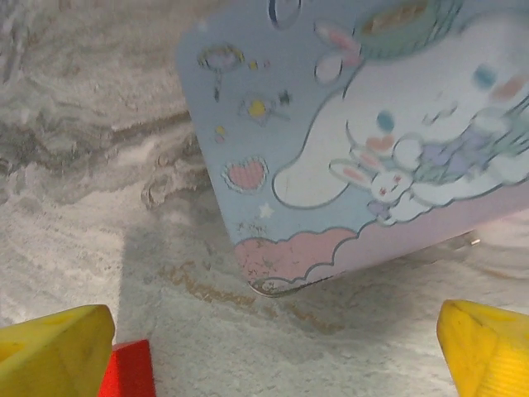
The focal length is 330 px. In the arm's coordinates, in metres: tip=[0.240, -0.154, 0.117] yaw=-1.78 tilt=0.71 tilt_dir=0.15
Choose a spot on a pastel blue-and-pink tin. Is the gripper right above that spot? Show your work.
Pastel blue-and-pink tin: at (372, 124)
Going straight down, the gripper lands at: (322, 294)
Offset right in the image ~ 0.032 m
Offset up in the image ~ 0.066 m
Image right, in the arm's axes = (cos(yaw), sin(yaw)) = (cos(-1.78), sin(-1.78)) = (-0.208, -0.978)
Image up, in the arm's axes = (-sin(yaw), cos(yaw)) = (0.978, -0.208)
Move = offset right * image right + offset up * image up = 0.032 * (-0.208, -0.978) + 0.066 * (0.978, -0.208) = (0.058, -0.045) m
New position = tip + move = (0.240, -0.154) + (0.058, -0.045) = (0.298, -0.199) m
Distance to move = sqrt(0.058**2 + (-0.045)**2) = 0.073 m
Lined up (within 0.02 m)? 0.073 >= 0.02, so no
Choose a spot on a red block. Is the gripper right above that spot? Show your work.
Red block: at (127, 372)
Going straight down, the gripper lands at: (322, 294)
Offset right in the image ~ -0.117 m
Offset up in the image ~ -0.048 m
Image right, in the arm's axes = (cos(yaw), sin(yaw)) = (cos(-1.78), sin(-1.78)) = (-0.208, -0.978)
Image up, in the arm's axes = (-sin(yaw), cos(yaw)) = (0.978, -0.208)
Move = offset right * image right + offset up * image up = -0.117 * (-0.208, -0.978) + (-0.048) * (0.978, -0.208) = (-0.023, 0.124) m
New position = tip + move = (0.240, -0.154) + (-0.023, 0.124) = (0.217, -0.030) m
Distance to move = sqrt((-0.023)**2 + 0.124**2) = 0.126 m
Lined up (within 0.02 m)? 0.126 >= 0.02, so no
